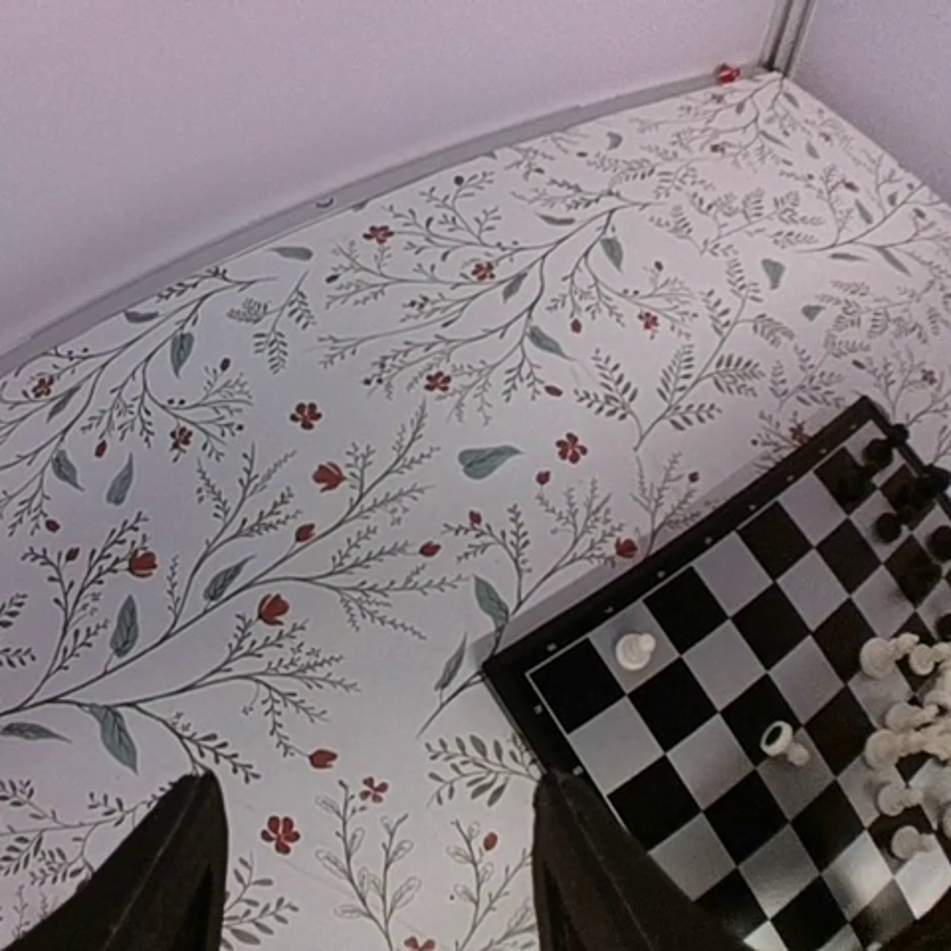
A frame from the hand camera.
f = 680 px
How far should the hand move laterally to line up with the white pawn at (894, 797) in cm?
Right: 23.5 centimetres
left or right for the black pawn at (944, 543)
Right
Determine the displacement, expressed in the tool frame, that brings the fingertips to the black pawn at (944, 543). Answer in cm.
Right: 30.5 centimetres; down: 6.9 centimetres; forward: 16.9 centimetres
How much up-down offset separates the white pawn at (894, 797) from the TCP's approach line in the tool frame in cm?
Down: 14.3 centimetres
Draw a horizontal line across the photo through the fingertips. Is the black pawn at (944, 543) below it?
No
